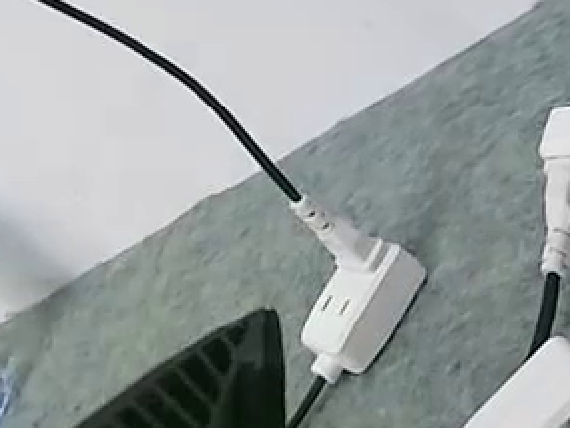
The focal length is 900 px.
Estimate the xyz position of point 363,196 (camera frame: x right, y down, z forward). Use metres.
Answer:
(0.037, -0.008, 0.417)

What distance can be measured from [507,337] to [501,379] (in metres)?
0.016

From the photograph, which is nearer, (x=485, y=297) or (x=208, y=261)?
(x=485, y=297)

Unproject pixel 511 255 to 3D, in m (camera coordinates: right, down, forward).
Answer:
(0.081, 0.015, 0.319)

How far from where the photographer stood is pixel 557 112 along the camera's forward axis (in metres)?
0.303

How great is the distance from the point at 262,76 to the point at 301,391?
18.5cm

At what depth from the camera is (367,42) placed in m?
0.448

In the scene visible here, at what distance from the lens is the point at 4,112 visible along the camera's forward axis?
521 millimetres

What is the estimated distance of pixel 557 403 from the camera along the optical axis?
0.229m

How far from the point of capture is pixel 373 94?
18.39 inches

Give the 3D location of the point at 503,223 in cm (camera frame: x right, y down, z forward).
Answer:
(8.2, 0.4, 33.5)

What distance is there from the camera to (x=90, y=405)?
0.470 meters

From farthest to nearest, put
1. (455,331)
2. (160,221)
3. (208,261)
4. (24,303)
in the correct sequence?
(24,303)
(160,221)
(208,261)
(455,331)

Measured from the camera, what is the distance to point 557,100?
0.360 m

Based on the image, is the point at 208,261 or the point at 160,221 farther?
the point at 160,221

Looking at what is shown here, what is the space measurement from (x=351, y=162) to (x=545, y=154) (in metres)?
0.156

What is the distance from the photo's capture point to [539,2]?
416 millimetres

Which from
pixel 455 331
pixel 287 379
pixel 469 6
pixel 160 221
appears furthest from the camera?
pixel 160 221

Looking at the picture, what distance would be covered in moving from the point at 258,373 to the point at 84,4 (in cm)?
38.7

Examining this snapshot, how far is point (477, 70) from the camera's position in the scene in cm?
41.7

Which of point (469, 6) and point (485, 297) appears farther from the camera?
point (469, 6)

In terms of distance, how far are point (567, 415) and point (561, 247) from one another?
72 mm

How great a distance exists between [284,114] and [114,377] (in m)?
0.163
